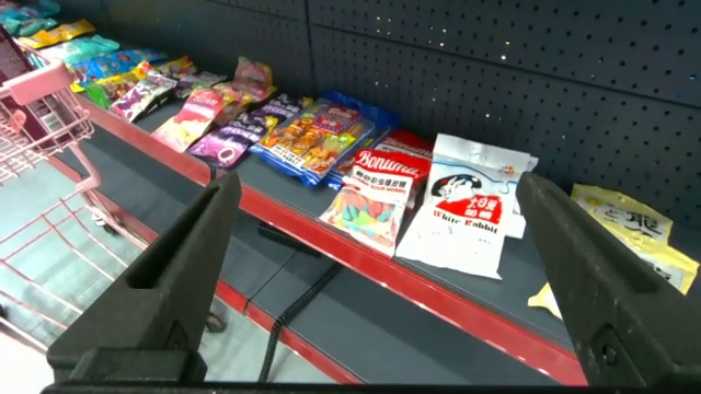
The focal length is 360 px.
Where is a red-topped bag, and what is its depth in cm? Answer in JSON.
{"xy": [364, 212], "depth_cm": 54.6}
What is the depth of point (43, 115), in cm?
50.0
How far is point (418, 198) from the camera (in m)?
0.56
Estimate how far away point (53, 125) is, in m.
0.51
